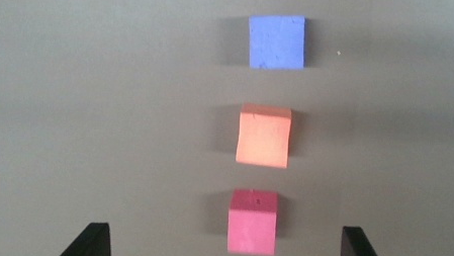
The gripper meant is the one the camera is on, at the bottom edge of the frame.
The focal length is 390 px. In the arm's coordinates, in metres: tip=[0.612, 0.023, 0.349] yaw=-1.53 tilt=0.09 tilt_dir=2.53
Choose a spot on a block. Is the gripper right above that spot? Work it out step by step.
Block: pixel (275, 34)
Where the gripper would land: (257, 107)
Offset right in the image ~ 0.023 m
Offset up in the image ~ 0.088 m
Image right, in the arm's axes = (cos(yaw), sin(yaw)) = (cos(-1.53), sin(-1.53)) = (0.041, -0.999)
Image up, in the arm's axes = (-sin(yaw), cos(yaw)) = (0.999, 0.041)
Move = offset right * image right + offset up * image up = 0.023 * (0.041, -0.999) + 0.088 * (0.999, 0.041) = (0.089, -0.019) m
Target = tip + move = (0.612, 0.023) + (0.089, -0.019) = (0.701, 0.004) m
Length of the move = sqrt(0.089**2 + (-0.019)**2) = 0.091 m
Lined up (within 0.02 m)? 0.091 >= 0.02, so no
